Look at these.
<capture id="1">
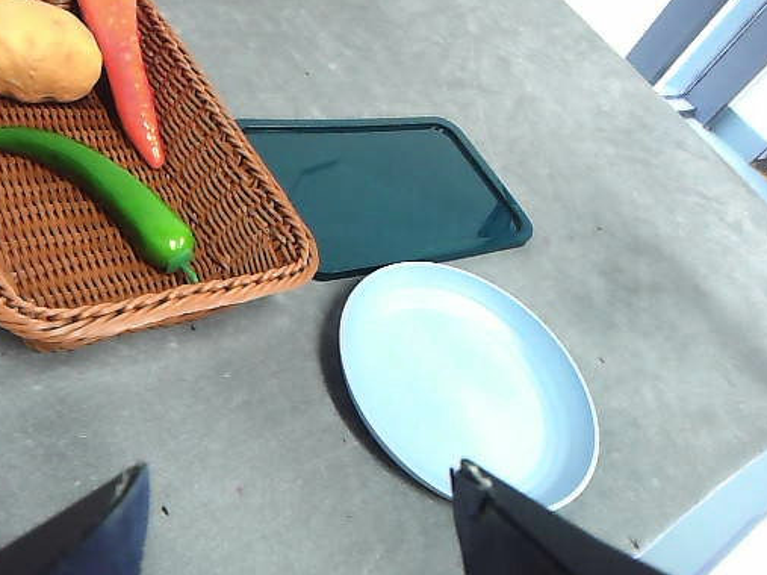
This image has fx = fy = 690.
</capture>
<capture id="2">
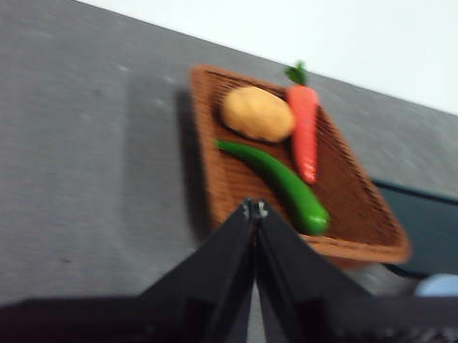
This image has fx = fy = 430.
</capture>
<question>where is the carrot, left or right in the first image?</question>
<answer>left</answer>
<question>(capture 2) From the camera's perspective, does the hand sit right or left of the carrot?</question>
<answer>left</answer>
